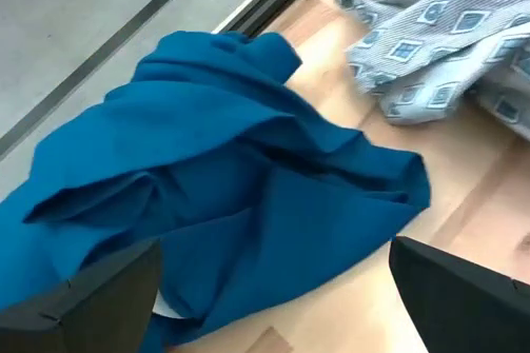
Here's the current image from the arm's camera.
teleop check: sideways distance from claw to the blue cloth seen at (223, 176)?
Probably 2.6 cm left.
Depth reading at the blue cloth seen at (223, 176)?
Approximately 23.0 cm.
